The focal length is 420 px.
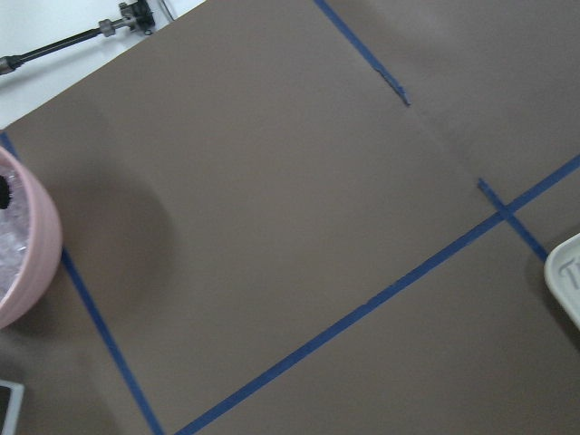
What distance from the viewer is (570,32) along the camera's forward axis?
0.451m

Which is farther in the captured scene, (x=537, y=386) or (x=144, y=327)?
(x=144, y=327)

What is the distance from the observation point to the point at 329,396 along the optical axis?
391mm

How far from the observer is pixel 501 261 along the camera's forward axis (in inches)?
15.87

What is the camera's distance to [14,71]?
534 millimetres

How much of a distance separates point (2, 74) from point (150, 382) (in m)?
0.430

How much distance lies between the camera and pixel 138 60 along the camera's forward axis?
19.58 inches

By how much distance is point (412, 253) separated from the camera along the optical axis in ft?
1.356

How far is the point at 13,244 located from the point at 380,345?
37.4 centimetres

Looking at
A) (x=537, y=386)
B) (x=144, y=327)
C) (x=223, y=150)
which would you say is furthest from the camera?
(x=223, y=150)

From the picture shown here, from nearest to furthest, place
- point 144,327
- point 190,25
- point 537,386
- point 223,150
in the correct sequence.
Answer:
point 537,386, point 144,327, point 223,150, point 190,25

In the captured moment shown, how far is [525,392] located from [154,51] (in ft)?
1.728

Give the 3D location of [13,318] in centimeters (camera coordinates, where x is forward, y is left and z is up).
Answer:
(37.9, 25.0, -8.9)

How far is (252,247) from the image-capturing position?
43.1 centimetres

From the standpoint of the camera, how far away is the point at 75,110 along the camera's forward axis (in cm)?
49.0

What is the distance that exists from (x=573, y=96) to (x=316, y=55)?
0.894 feet

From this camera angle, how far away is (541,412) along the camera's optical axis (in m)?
0.370

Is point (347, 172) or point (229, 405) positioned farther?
point (347, 172)

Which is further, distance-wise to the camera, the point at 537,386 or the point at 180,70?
the point at 180,70

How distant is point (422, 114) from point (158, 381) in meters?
0.382

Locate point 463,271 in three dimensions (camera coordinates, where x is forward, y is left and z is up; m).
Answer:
(0.404, -0.166, -0.049)

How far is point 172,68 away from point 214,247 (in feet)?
0.722

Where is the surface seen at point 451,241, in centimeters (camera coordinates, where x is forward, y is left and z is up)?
(41.2, -15.8, -2.1)
